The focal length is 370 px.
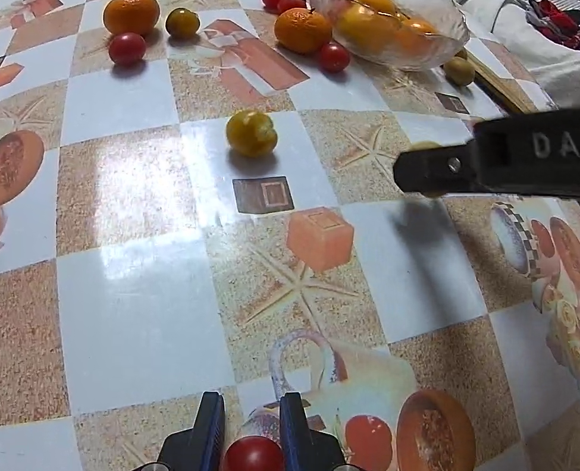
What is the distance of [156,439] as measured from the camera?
0.107 metres

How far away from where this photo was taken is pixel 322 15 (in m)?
0.221

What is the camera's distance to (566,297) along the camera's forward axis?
0.183 meters

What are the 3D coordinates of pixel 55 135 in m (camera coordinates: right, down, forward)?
(-0.122, -0.060, 0.164)

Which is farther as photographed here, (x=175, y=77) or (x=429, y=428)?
(x=175, y=77)

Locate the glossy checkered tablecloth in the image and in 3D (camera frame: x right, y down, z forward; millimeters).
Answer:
[128, 272], at (-64, 13, 136)

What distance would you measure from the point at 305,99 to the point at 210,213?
0.321ft

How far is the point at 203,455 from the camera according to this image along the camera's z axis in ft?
0.248

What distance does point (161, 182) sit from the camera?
0.160 m

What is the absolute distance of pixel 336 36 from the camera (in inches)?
9.02

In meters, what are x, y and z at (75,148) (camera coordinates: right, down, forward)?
(-0.106, -0.049, 0.161)

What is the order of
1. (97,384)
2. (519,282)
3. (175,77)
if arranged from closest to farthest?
(97,384) < (519,282) < (175,77)

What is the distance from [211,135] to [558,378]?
22.8 cm

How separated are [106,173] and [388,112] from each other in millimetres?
166

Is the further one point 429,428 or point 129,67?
point 129,67

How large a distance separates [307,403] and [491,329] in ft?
0.333

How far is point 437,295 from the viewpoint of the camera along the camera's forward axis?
159 millimetres

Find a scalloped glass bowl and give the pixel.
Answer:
(451, 31)

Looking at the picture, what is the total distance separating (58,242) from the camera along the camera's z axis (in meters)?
0.135
